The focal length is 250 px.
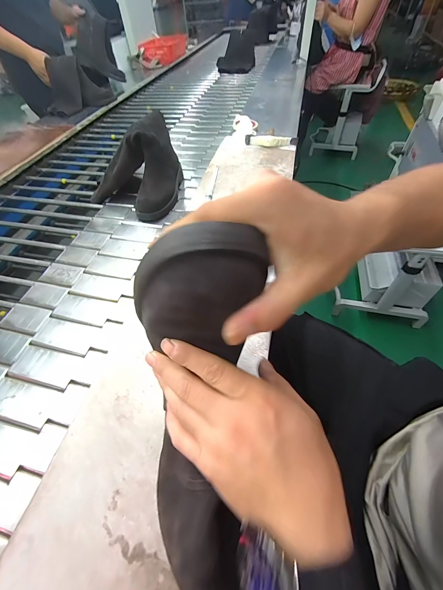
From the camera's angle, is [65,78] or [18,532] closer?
[18,532]

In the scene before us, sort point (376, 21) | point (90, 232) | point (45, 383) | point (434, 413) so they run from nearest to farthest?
point (434, 413), point (45, 383), point (90, 232), point (376, 21)

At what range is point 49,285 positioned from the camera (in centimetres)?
57.9

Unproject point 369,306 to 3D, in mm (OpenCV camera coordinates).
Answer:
(692, 52, 1182)

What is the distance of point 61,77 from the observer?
3.794 ft

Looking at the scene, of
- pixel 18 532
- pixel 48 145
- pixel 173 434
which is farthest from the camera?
pixel 48 145

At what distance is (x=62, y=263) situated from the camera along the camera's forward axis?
24.61 inches

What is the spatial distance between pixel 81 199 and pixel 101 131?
1.972 ft

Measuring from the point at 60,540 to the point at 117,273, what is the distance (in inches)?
18.02

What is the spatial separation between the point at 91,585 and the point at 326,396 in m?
0.41

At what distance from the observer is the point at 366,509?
34.7cm

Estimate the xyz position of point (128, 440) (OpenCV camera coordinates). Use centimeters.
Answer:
(-12.2, 19.0, 33.0)

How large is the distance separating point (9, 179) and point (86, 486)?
3.521 feet

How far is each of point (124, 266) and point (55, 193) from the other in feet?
1.59

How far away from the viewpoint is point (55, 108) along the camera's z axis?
48.24 inches

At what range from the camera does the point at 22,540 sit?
0.27m

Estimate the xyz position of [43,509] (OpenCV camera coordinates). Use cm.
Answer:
(-20.4, 24.6, 29.0)

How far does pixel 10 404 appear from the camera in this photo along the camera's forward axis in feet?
1.37

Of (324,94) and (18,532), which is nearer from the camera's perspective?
(18,532)

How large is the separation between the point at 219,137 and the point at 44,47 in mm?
1072

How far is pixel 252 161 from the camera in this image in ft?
2.52

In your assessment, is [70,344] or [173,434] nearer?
[173,434]

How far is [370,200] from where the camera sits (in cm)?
19.4
